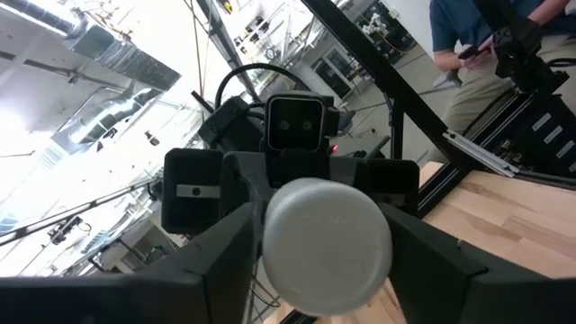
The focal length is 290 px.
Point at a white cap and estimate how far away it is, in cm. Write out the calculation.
Location: (327, 243)
Edges: (263, 247), (391, 247)
Span in the image = 391 - 263 = 128 px
Real span ≈ 3.8 cm
Depth = focal length · real span / span in the image = 290 · 3.8 / 128 = 8.6 cm
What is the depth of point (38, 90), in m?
2.723
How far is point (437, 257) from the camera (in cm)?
6.9
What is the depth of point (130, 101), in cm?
358.8
